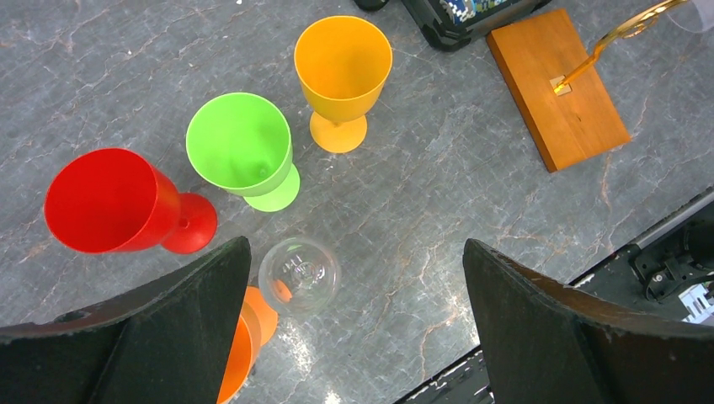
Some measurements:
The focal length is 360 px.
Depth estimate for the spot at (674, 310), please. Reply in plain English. In this image, the depth of the spot at (674, 310) is roughly 47.6 cm.
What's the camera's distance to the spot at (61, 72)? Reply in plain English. Measured from the camera, the spot at (61, 72) is 45.6 cm away.
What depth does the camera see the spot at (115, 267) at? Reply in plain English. The z-distance from the camera to the spot at (115, 267) is 42.6 cm.
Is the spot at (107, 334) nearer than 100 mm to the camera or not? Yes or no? yes
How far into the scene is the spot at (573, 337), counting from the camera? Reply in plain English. The camera sees the spot at (573, 337) at a depth of 7.2 cm.
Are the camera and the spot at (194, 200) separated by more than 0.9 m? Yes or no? no
